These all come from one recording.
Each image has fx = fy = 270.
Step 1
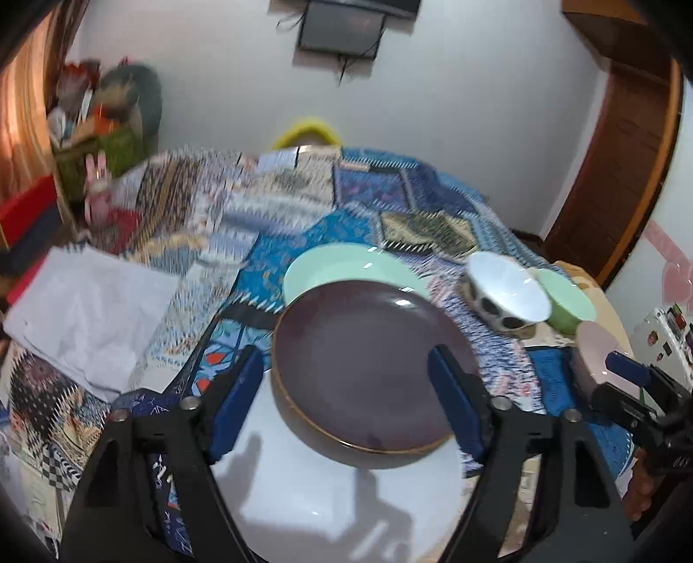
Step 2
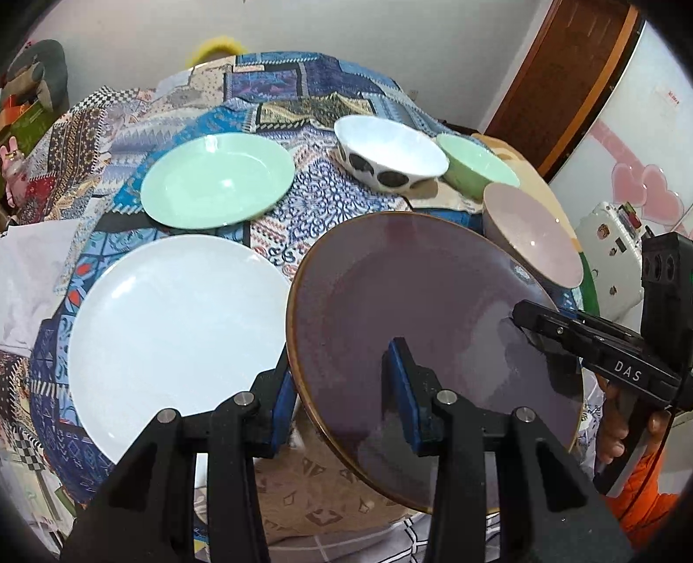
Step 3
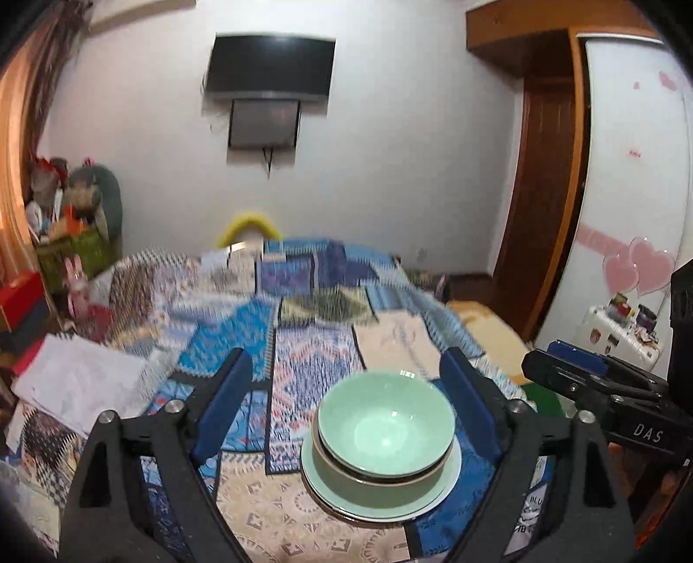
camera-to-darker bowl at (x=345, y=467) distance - 20.5 centimetres
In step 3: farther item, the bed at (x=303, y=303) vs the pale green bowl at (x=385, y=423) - the bed
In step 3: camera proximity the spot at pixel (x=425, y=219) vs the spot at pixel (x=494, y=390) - the spot at pixel (x=494, y=390)
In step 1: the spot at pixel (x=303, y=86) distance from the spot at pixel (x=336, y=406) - 144.7 centimetres
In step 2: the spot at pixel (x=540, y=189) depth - 37.2 centimetres
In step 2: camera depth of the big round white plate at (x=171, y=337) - 16.3 centimetres
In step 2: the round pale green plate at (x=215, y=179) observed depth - 26.6 centimetres
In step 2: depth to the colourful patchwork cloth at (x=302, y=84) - 50.0 centimetres
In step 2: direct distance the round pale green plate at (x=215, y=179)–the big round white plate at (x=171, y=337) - 19.0 centimetres
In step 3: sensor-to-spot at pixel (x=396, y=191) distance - 176.0 centimetres
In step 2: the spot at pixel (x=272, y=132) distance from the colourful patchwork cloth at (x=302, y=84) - 29.7 centimetres
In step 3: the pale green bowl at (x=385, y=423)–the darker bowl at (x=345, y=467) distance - 9.7 centimetres
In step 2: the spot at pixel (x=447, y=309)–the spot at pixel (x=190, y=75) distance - 83.1 centimetres
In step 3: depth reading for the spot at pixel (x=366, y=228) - 181.7 centimetres
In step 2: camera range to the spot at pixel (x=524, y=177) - 37.7 centimetres
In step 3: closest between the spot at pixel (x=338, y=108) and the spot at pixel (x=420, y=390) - the spot at pixel (x=420, y=390)
